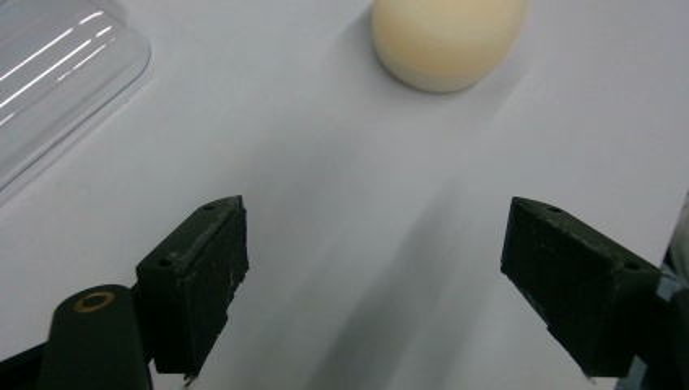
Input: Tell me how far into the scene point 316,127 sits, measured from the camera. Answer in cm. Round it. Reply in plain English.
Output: The camera is 17 centimeters from point 316,127.
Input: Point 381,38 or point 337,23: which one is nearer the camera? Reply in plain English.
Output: Point 381,38 is closer to the camera.
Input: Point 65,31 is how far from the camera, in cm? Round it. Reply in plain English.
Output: Roughly 17 centimeters from the viewpoint.
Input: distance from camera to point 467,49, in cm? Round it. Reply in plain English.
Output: 15 centimeters or so.
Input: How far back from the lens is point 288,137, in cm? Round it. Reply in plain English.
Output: Estimated at 16 centimeters.
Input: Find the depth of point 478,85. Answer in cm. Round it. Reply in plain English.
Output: 18 centimeters from the camera.
